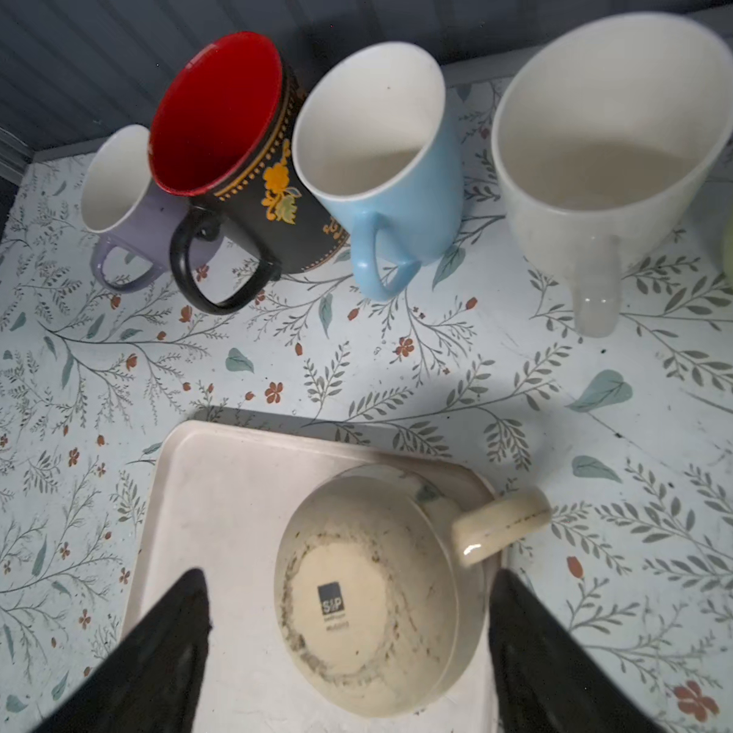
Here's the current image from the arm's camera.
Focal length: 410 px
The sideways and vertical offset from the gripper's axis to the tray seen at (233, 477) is 3.6 inches left and 4.9 inches down.
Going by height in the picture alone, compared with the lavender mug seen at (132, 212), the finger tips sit lower.
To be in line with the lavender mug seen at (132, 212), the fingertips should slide 6.5 inches left.
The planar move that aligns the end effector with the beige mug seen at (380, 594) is 0.4 inches right and 2.3 inches down.
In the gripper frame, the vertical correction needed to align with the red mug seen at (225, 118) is 3.9 inches up.
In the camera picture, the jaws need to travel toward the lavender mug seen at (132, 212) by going up.
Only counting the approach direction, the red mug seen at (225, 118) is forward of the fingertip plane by 10.4 inches.
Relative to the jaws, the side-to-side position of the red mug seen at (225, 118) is 3.6 inches left.
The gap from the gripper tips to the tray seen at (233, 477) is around 9.3 inches.
